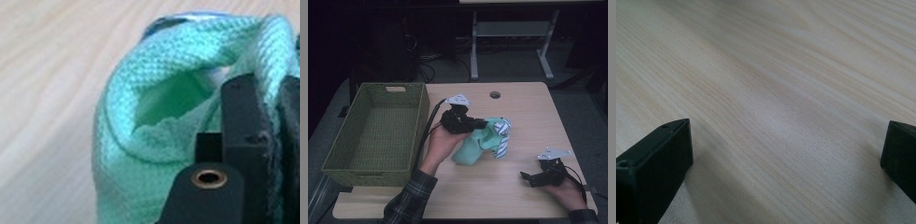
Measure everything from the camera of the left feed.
The distance between the lens and point (24, 36) is 356 millimetres.
The distance between the lens and point (1, 32) is 356 millimetres.
The distance between the lens and point (227, 189) is 67 millimetres.
The distance between the lens and point (255, 151) is 74 millimetres.
The distance between the lens and point (34, 99) is 320 millimetres.
The distance between the lens and point (70, 72) is 339 millimetres.
Point (90, 124) lies at roughly 312 millimetres from the camera.
